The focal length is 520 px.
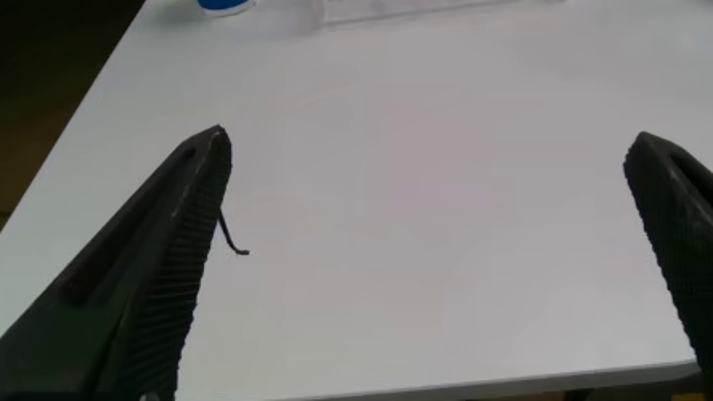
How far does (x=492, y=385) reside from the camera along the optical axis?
24.6 centimetres

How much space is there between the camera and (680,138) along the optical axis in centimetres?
32.4

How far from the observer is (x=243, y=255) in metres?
0.315

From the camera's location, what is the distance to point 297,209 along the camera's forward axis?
33.3cm

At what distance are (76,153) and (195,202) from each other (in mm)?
364

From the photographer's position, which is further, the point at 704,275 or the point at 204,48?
the point at 204,48

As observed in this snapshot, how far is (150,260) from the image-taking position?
3.20 inches

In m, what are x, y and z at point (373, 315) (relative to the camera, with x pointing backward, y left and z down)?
(-0.277, -0.009, 0.060)

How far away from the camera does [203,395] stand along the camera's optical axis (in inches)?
10.39

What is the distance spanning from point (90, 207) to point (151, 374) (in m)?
0.323

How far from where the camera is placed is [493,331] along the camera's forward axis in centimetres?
26.1

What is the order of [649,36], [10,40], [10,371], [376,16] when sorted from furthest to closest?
[10,40] → [376,16] → [649,36] → [10,371]

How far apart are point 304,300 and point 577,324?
0.463 ft

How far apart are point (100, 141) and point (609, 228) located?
0.370m

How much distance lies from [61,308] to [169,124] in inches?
14.32

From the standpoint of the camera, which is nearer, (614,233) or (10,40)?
(614,233)

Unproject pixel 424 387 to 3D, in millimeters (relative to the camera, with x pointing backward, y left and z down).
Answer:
(-249, -32, 88)

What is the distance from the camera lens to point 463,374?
0.249 metres

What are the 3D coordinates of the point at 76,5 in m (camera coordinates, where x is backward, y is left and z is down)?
(-2.407, 1.305, -0.911)

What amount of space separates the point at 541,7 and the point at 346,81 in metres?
0.196

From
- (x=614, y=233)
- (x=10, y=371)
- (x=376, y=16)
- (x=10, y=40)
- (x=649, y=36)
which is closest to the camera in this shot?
(x=10, y=371)

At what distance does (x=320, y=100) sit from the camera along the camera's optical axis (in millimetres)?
405

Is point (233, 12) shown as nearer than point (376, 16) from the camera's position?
No
